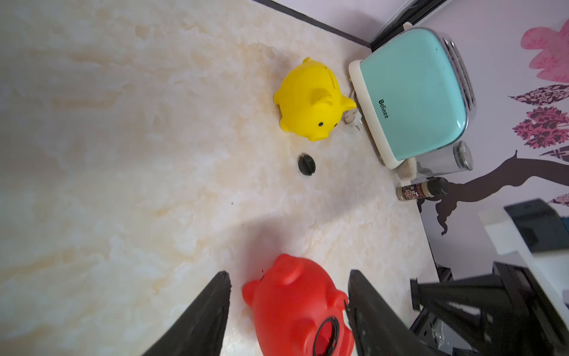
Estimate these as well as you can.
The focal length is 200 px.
Between the surface at [321, 269] and the surface at [412, 205], what's the distance? Roughly is fine. Just about 48 cm.
Which is closer to the camera if you compare the surface at [336, 283] and the surface at [118, 157]? That's the surface at [118, 157].
Along the viewing direction, how far away is the surface at [330, 45]? Roughly is fine. 51 cm from the camera.
I'd like to know how much farther the surface at [412, 205] is than the surface at [228, 291] from where the camera is. Roughly is fine. I'd say 49 cm.
How far back from the lens is the surface at [360, 43]? Roughly is fine. About 65 cm from the camera.
So how far away from us is the surface at [321, 269] in this picture? Roughly is fine. Approximately 24 cm.
What's the length of the vector from the surface at [330, 45] to the surface at [118, 157]? Roughly is fine. That's roughly 50 cm.
